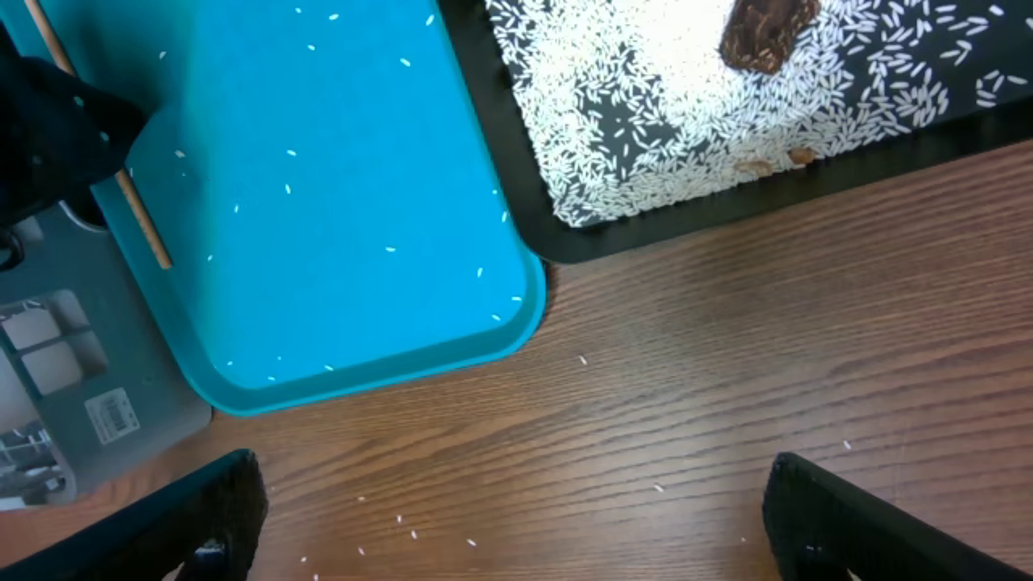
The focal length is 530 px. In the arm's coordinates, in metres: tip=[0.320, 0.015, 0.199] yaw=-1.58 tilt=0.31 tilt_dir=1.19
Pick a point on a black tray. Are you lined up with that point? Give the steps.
Black tray: at (614, 244)
Where the gripper would land: (620, 246)
Offset right in the picture ≈ -0.004 m
Offset up in the picture ≈ 0.000 m
Picture right, in the arm's axes = (cos(yaw), sin(yaw)) = (cos(-1.58), sin(-1.58)) = (-0.009, -1.000)
Picture up, in the arm's axes = (-sin(yaw), cos(yaw)) = (1.000, -0.009)
Move = offset right × picture right + offset up × picture up = -0.004 × (-0.009, -1.000) + 0.000 × (1.000, -0.009) = (0.000, 0.004) m
Target = tip + move = (0.320, 0.015) + (0.000, 0.004) = (0.320, 0.019) m
Distance to move = √(0.000² + 0.004²) = 0.004 m
Lined up (within 0.02 m)? 0.004 < 0.02, so yes
